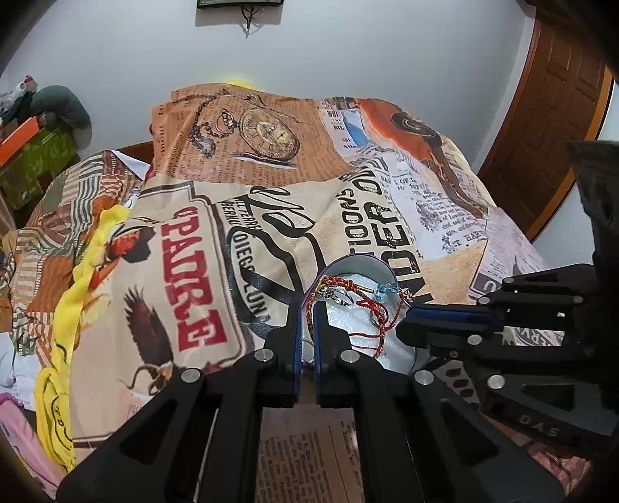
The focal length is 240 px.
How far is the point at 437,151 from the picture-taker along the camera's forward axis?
0.524 meters

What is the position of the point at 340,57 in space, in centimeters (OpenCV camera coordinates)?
(16.1, -103.4, 96.4)

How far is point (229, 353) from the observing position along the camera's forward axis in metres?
0.144

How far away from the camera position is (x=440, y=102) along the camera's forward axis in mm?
1259

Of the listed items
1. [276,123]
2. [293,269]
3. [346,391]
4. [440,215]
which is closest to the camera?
[346,391]

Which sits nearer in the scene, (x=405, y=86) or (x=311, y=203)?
(x=311, y=203)

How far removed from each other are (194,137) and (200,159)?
0.048 metres

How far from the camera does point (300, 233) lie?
22.4cm

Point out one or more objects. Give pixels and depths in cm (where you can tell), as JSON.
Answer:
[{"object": "yellow cloth", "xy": [72, 293]}, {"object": "wooden door", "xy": [549, 115]}, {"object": "bedspread", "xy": [387, 217], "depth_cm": 25.9}, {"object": "heart-shaped tin", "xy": [360, 259], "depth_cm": 18.3}, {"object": "silver ring", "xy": [339, 297]}]

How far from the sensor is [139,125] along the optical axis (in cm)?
93.1

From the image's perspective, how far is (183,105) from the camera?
34.3 centimetres

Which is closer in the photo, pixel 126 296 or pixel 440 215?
pixel 126 296

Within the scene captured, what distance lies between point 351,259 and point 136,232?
7.72 inches

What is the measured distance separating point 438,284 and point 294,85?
1.265 m

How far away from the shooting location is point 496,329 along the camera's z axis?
0.088 m

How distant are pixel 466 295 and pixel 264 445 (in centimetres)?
20.3

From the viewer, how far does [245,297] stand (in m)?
0.175

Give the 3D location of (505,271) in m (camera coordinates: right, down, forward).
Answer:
(0.209, 0.024, 0.191)
